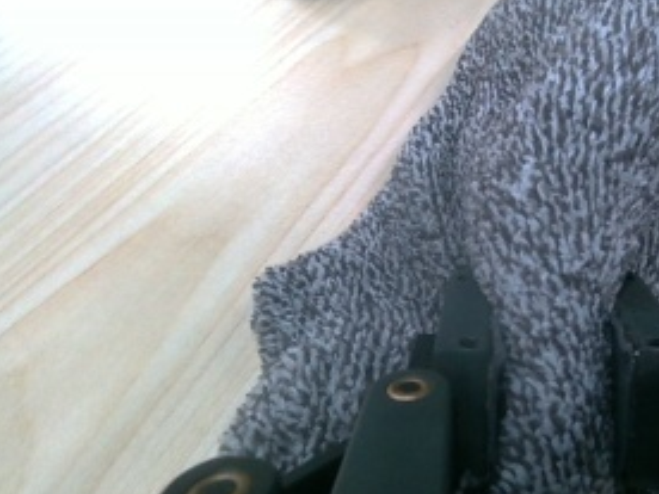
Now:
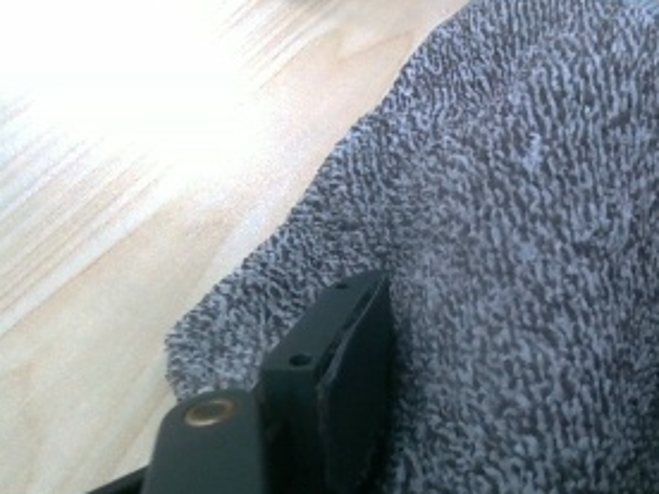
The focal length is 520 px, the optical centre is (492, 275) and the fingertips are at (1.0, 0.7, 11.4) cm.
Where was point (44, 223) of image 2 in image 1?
[43, 222]
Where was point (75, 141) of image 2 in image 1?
[77, 138]
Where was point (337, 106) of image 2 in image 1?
[339, 120]
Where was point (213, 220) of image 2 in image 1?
[209, 232]
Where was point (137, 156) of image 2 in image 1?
[139, 157]
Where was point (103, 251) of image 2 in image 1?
[100, 257]
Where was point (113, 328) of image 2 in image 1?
[106, 336]
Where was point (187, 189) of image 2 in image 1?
[185, 198]
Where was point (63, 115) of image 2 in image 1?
[65, 109]
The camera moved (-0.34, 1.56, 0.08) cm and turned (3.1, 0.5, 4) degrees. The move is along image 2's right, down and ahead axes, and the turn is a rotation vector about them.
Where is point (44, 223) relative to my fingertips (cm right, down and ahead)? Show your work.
Match in image 1: (43, 222)
Lens distortion: small
With the camera's turn undone = (43, 222) rotated by (-3.1, -0.5, -4) degrees = (34, 282)
Shift in y = 282 - 223 = 59 px
Pixels from centre = 282 - 275 = 7 px
Depth = (focal length * move down - pixels from centre * move ahead) / shift = (520 * 1.56 - 7 * 0.08) / 59 = (811.2 - 0.56) / 59 = 810.64 / 59 = 13.7 cm
Right of the camera = (x - centre x) * depth / focal length = (44 - 492) * 13.7 / 520 = -11.8 cm
Down from the camera = (y - centre y) * depth / focal length = (223 - 275) * 13.7 / 520 = -1.4 cm
Offset = (right, down, depth) - fingertips = (-11.8, -1.4, 13.7) - (1.0, 0.7, 11.4) = (-12.8, -2.1, 2.3) cm
Would the fingertips close on that exact spot? no
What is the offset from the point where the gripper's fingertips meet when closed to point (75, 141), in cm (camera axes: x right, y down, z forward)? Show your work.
Match in image 1: (77, 138)
Lens distortion: small
With the camera's turn undone = (77, 138) rotated by (-3.1, -0.5, -4) degrees = (67, 196)
Shift in y = 196 - 141 = 55 px
Pixels from centre = 196 - 275 = -79 px
Depth = (focal length * move down - pixels from centre * move ahead) / shift = (520 * 1.56 - (-79) * 0.08) / 55 = (811.2 - (-6.32)) / 55 = 817.52 / 55 = 14.9 cm
Right of the camera ≈ -12.1 cm
Down from the camera ≈ -3.9 cm
Offset = (right, down, depth) - fingertips = (-12.1, -3.9, 14.9) - (1.0, 0.7, 11.4) = (-13.1, -4.6, 3.5) cm
Would the fingertips close on that exact spot? no
